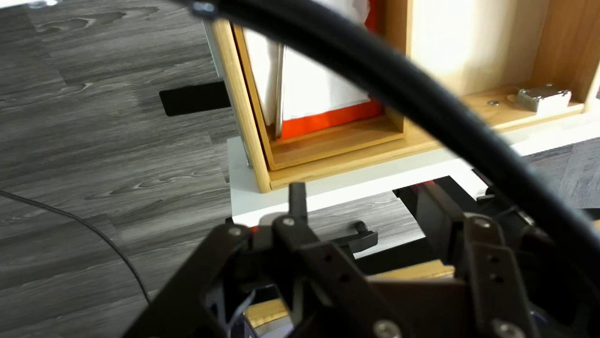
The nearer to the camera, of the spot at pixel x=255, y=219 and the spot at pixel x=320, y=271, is the spot at pixel x=320, y=271.
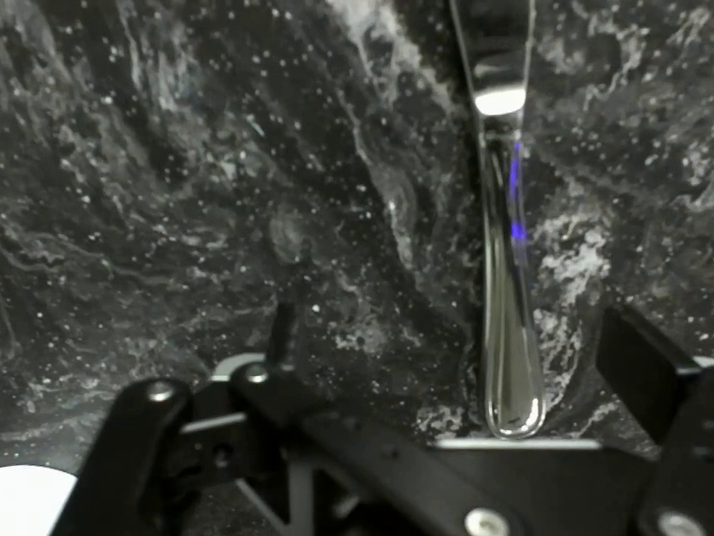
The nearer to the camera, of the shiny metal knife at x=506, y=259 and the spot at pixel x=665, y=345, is the spot at pixel x=665, y=345.
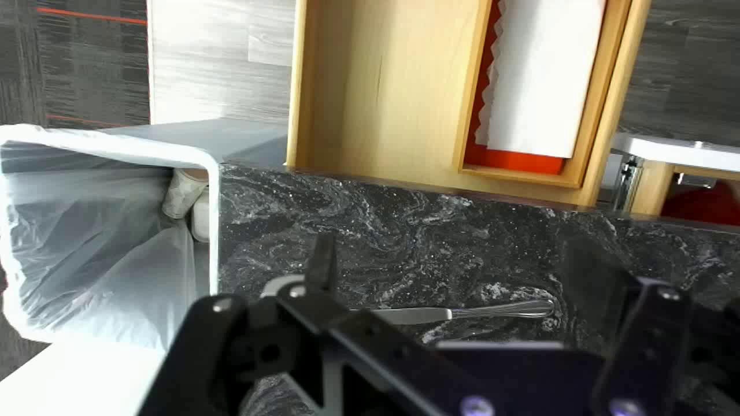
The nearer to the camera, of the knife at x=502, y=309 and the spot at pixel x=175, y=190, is the knife at x=502, y=309.
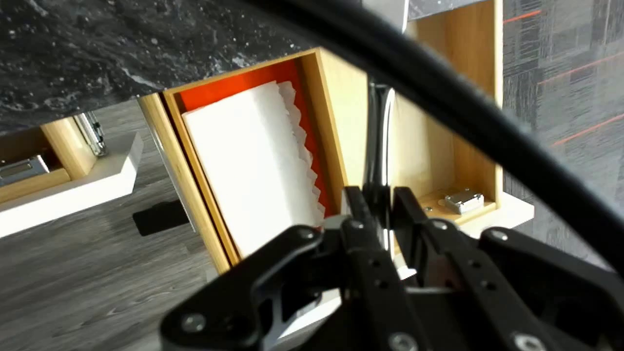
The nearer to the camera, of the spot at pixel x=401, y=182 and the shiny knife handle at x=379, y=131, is the shiny knife handle at x=379, y=131.
